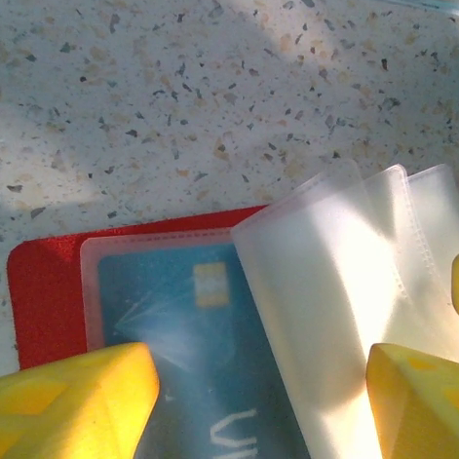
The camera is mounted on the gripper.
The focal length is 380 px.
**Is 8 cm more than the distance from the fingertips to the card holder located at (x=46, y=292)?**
yes

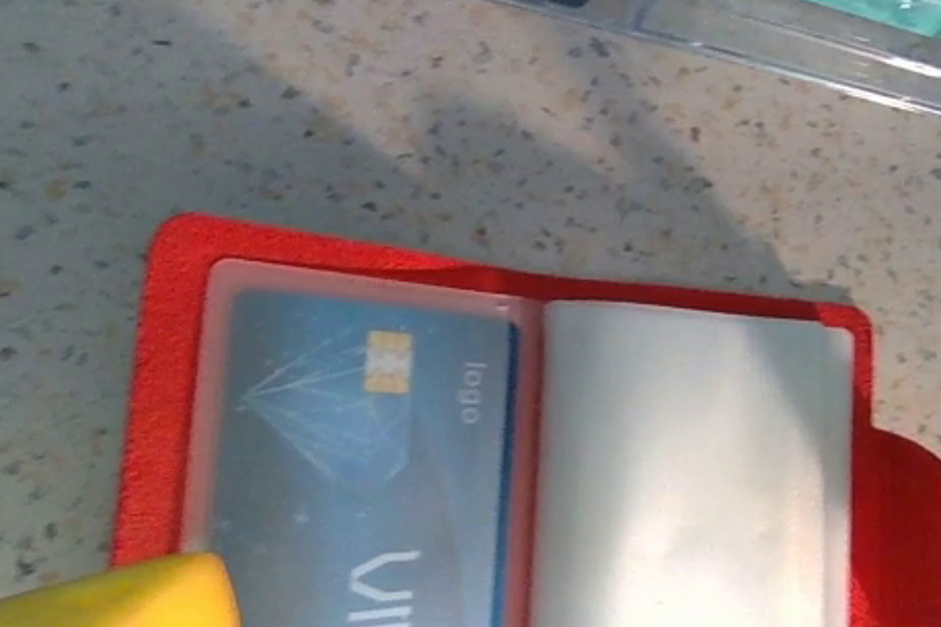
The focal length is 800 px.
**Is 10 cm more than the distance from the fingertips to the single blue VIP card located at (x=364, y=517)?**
yes

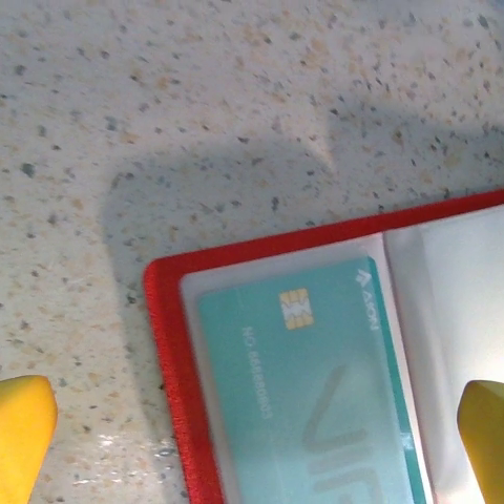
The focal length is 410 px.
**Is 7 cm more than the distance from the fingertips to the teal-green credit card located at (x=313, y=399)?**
yes

